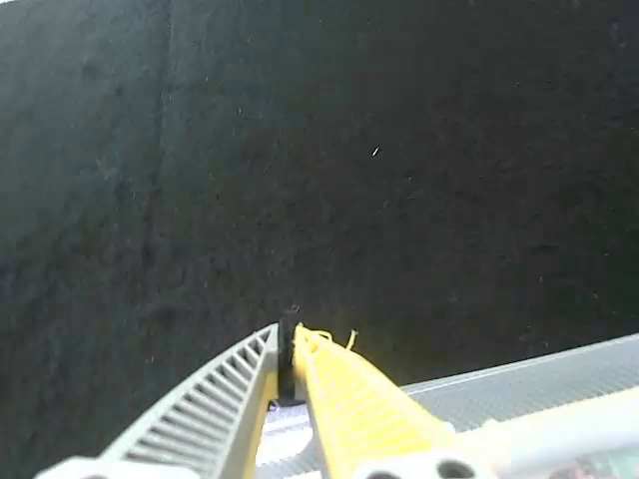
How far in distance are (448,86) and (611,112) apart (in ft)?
0.23

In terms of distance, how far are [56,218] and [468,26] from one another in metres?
0.23

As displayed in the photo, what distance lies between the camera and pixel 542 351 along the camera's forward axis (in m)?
0.17

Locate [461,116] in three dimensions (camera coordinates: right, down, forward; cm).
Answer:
(7.1, -5.5, 21.3)

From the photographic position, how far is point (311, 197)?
0.21m

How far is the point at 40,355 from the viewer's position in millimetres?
194

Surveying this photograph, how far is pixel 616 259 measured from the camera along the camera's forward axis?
174 mm

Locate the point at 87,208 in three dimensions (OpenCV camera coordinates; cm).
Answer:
(-10.9, -1.3, 22.4)

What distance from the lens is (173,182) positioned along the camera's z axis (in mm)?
223

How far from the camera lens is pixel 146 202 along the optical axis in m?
0.22

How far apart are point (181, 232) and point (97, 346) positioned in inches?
2.35

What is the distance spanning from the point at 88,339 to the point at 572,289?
0.643 feet

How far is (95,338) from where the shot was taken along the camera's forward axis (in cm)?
19.3

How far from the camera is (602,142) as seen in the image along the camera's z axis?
196 millimetres

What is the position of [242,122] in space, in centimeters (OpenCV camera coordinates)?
(-3.4, -5.8, 23.3)

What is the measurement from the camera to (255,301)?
0.623 ft

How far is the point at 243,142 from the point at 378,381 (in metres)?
0.16

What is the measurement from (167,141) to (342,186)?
97 mm
